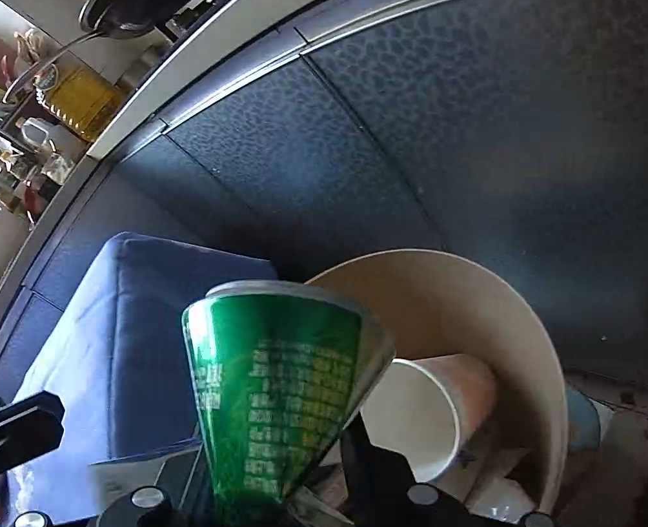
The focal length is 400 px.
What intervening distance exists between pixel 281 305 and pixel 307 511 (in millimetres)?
48

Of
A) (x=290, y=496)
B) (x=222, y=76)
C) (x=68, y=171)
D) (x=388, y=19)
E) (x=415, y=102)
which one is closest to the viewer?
(x=290, y=496)

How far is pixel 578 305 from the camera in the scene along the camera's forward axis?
1.488ft

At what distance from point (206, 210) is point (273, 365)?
32.94 inches

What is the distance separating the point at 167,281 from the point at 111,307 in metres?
0.11

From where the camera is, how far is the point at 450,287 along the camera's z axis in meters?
0.20

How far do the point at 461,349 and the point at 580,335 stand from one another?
420mm

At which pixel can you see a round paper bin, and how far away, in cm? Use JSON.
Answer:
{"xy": [557, 400], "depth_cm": 12.4}

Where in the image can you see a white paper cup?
(418, 420)

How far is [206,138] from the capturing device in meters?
0.58

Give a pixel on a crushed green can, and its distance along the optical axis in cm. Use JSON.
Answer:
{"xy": [282, 400], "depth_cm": 8.1}

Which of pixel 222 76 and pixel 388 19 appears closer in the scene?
pixel 388 19

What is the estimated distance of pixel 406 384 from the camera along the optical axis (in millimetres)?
194

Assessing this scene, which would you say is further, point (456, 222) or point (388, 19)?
point (456, 222)

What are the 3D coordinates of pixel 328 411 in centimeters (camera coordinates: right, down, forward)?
(0.1, 3.3, 8.4)

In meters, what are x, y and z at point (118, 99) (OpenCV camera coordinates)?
(-0.613, -0.535, 1.034)

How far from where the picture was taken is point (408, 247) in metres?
0.59

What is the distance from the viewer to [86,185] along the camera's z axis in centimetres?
86.1

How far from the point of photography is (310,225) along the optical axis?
2.243ft

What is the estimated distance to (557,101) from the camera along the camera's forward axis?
25.2 cm
